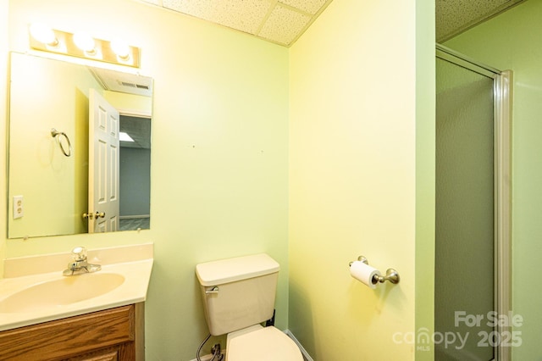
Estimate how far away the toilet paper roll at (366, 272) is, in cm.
92.9
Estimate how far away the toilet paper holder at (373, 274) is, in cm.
89.5
